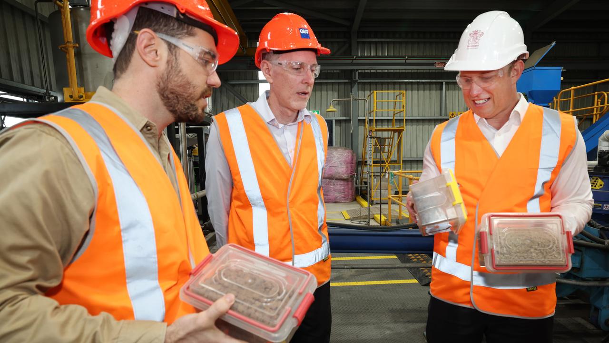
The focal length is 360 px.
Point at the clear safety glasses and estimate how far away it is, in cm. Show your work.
Pixel: (193, 51)
Edges: (134, 31), (217, 64)
Apparent size = sqrt((217 - 134)**2 + (64 - 31)**2) = 89 px
True size ~ 17.9 cm
Distance from the camera = focal length * true size / apparent size = 360 * 17.9 / 89 = 72.4 cm
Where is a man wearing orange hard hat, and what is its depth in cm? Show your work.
Pixel: (276, 166)
Edges: (271, 20), (293, 340)
Apparent size = sqrt((293 - 271)**2 + (340 - 20)**2) = 321 px
True size ~ 96.7 cm
Distance from the camera = focal length * true size / apparent size = 360 * 96.7 / 321 = 108.4 cm
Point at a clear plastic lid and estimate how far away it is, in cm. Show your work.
Pixel: (252, 292)
Edges: (191, 273), (307, 308)
Apparent size = sqrt((307 - 191)**2 + (308 - 273)**2) = 121 px
True size ~ 19.9 cm
Distance from the camera = focal length * true size / apparent size = 360 * 19.9 / 121 = 59.2 cm
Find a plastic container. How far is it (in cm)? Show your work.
Pixel: (525, 242)
Edges: (480, 237), (572, 247)
Apparent size = sqrt((572 - 480)**2 + (247 - 237)**2) = 93 px
True size ~ 21.8 cm
Distance from the camera = focal length * true size / apparent size = 360 * 21.8 / 93 = 84.4 cm
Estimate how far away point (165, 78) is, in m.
0.691
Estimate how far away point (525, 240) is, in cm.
86.1
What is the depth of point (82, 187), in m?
0.516
